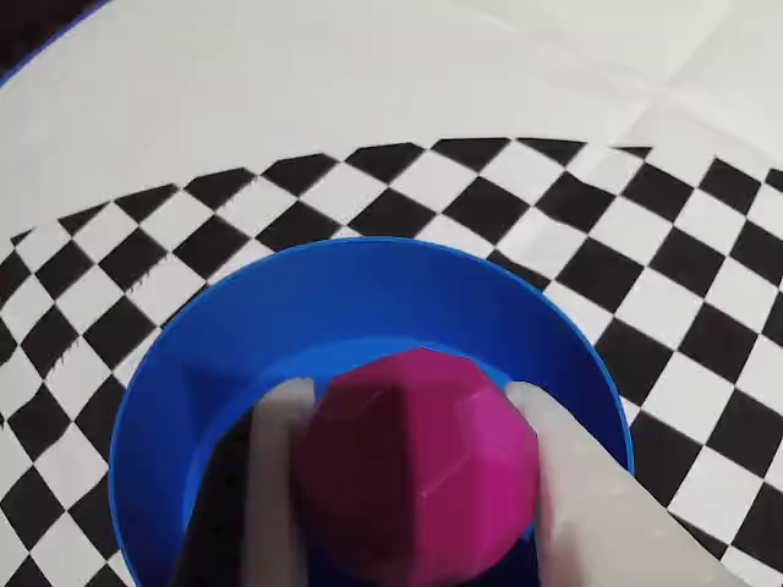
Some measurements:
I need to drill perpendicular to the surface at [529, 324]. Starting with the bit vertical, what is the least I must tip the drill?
90°

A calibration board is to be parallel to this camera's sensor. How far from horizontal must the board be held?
35°

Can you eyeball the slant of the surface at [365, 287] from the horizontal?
87°

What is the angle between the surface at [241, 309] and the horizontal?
88°

